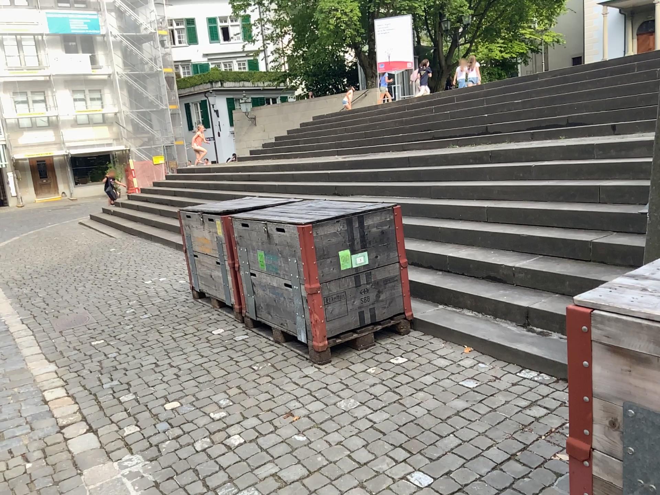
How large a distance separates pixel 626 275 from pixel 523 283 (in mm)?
2299

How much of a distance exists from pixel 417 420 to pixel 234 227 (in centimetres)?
219

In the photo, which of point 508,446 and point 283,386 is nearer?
point 508,446

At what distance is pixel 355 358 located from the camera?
3574 mm

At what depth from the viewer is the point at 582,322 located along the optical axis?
1431 mm

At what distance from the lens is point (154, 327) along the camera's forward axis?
4.70 m

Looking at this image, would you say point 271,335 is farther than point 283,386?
Yes

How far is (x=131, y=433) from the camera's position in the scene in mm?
2928

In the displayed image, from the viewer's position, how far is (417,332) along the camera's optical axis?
3.87m

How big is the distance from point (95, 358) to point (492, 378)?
9.37ft

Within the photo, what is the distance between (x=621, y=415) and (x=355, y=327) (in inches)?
94.3

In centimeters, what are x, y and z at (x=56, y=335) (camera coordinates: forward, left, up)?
(476, 232, -76)

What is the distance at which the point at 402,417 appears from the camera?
2773 millimetres

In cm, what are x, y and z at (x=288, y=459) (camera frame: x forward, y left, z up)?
(252, 16, -97)

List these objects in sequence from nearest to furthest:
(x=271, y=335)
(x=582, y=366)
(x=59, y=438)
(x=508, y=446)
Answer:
1. (x=582, y=366)
2. (x=508, y=446)
3. (x=59, y=438)
4. (x=271, y=335)

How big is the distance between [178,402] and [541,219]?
3.04 meters

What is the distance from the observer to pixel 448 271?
4.52 metres

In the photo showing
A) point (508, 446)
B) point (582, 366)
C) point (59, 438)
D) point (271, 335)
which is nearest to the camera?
point (582, 366)

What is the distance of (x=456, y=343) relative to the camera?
11.8 feet

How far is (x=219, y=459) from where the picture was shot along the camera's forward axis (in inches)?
102

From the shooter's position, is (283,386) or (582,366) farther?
(283,386)

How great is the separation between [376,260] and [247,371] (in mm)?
1125

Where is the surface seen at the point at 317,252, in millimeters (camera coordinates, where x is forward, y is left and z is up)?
(3479, 46, -31)
